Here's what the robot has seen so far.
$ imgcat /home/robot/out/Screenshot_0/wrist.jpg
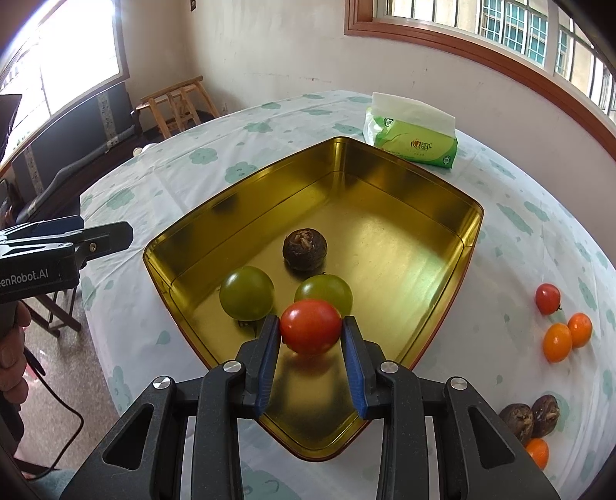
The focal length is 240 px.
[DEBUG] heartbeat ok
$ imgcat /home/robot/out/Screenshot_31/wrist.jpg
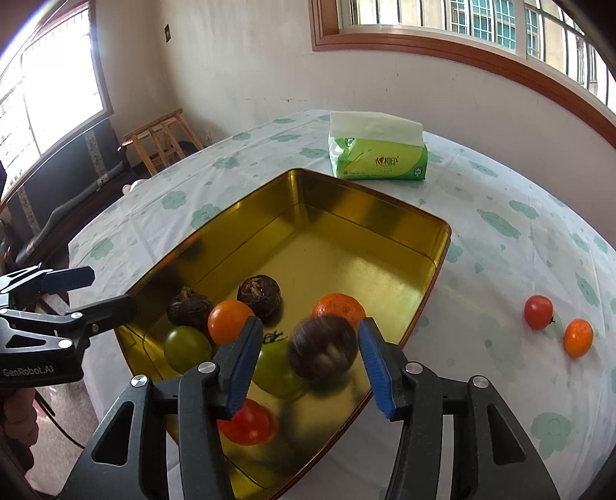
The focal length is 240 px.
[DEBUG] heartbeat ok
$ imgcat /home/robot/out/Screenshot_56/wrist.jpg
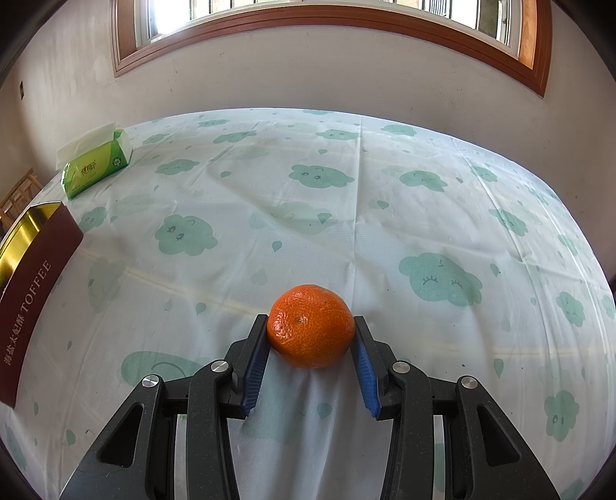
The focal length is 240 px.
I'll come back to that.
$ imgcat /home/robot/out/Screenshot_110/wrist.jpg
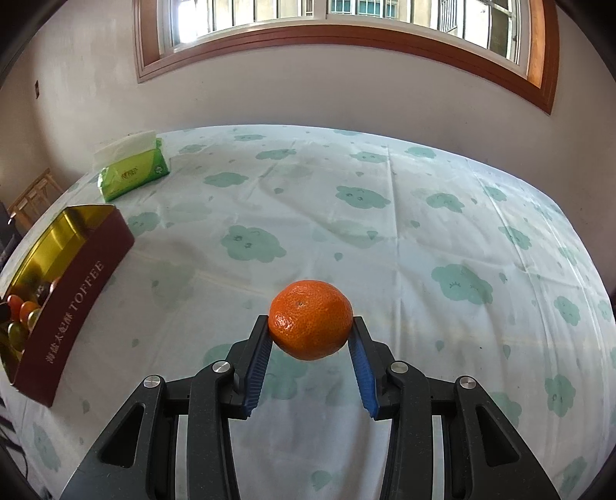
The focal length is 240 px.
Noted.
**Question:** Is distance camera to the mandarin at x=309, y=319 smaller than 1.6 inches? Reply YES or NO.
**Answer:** NO

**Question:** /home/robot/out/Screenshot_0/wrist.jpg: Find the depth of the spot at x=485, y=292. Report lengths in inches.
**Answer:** Looks like 6.8 inches.

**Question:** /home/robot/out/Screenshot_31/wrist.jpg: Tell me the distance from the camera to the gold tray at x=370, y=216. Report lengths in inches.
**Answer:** 8.8 inches or so.

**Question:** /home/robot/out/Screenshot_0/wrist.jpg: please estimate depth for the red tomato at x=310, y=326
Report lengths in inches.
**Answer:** About 4.1 inches.

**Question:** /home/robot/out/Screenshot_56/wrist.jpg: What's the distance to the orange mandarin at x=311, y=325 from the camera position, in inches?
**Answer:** Close to 3.8 inches.

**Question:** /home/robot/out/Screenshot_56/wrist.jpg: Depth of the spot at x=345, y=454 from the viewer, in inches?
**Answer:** Looks like 3.3 inches.

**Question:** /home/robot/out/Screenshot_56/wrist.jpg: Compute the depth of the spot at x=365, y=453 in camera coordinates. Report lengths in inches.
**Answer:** About 3.3 inches.

